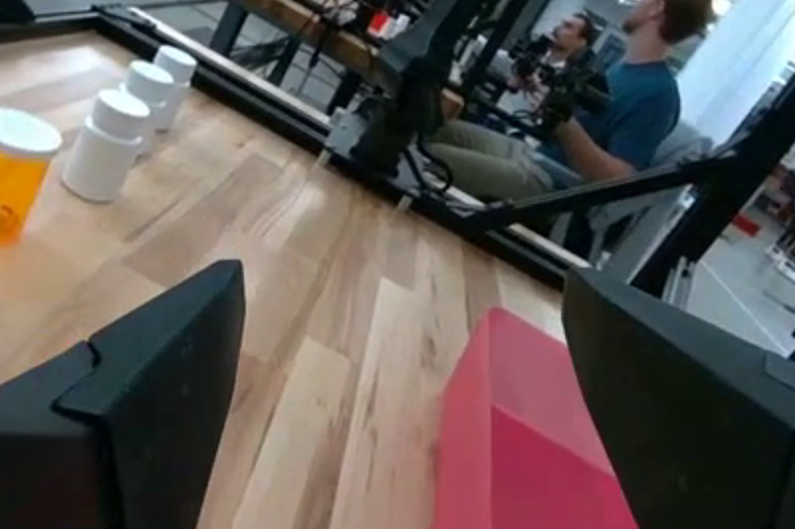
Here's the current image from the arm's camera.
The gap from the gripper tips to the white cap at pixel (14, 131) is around 30.7 centimeters.
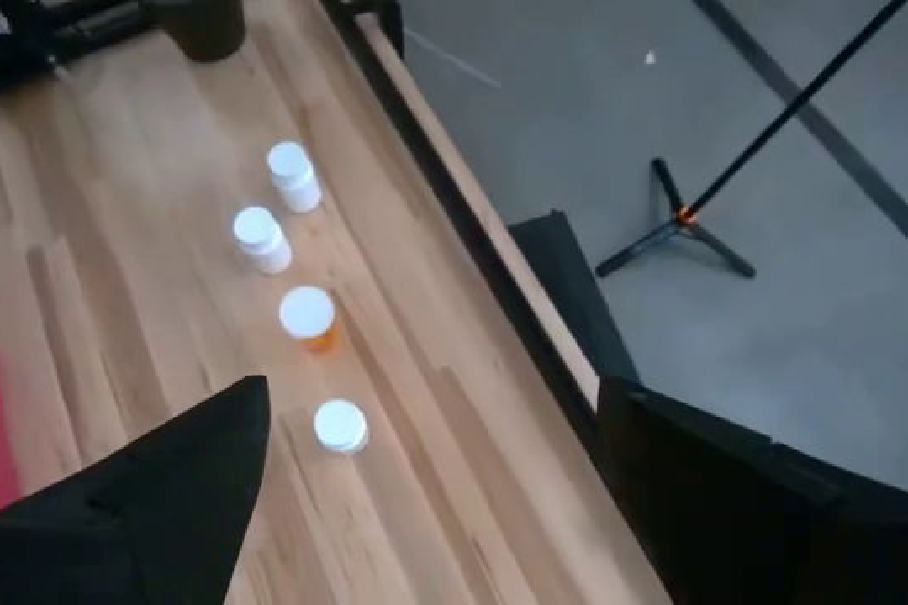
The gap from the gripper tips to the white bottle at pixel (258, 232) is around 39.5 centimeters.
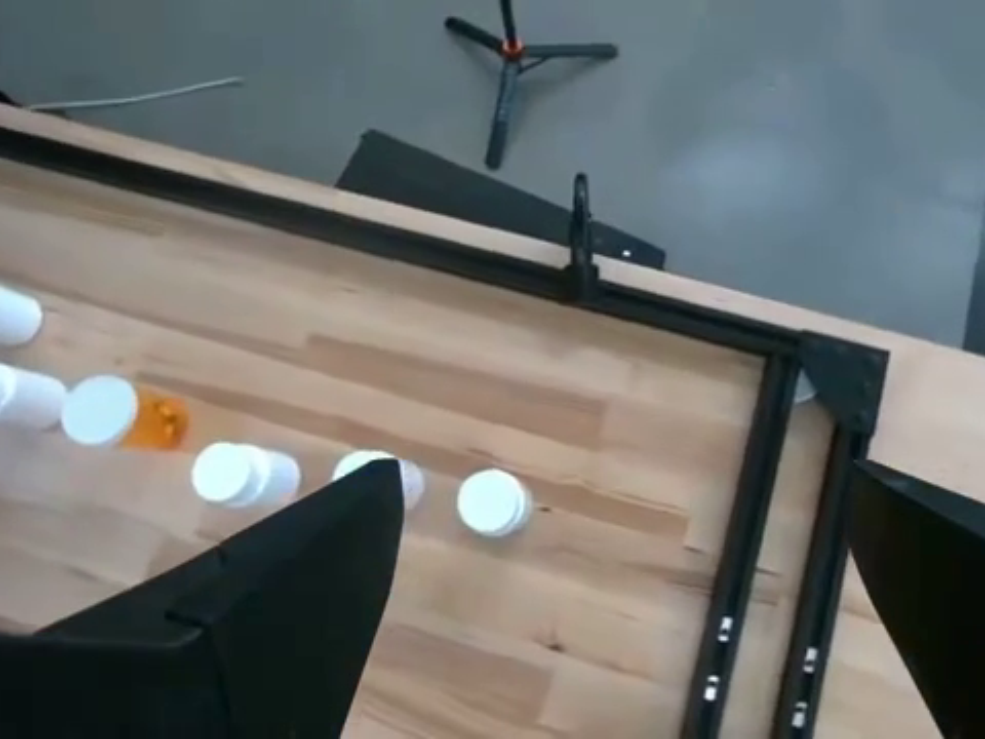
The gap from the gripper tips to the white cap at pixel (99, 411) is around 43.5 centimeters.
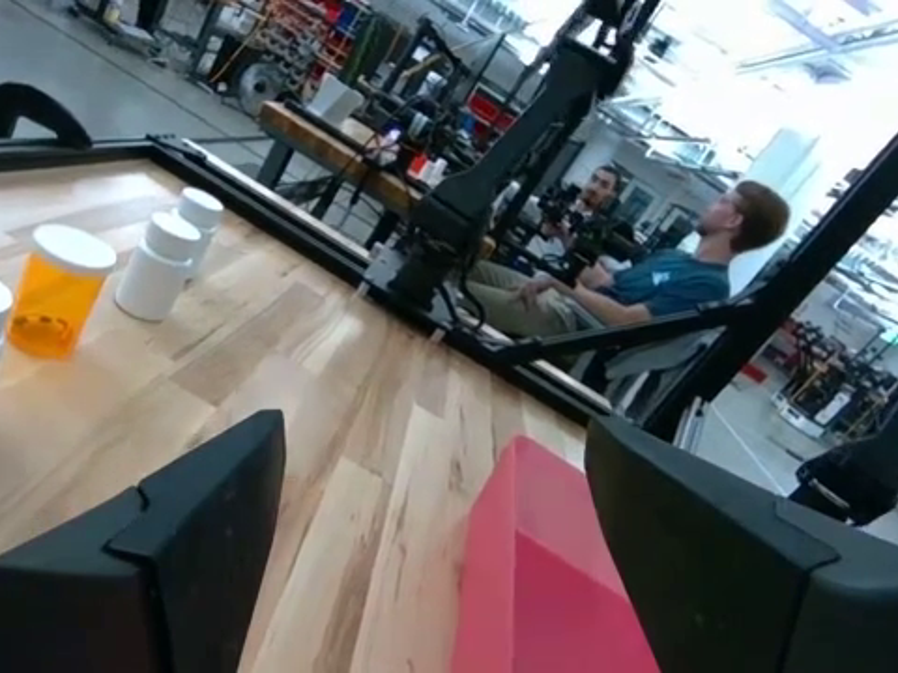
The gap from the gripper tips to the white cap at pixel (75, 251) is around 30.0 centimeters.
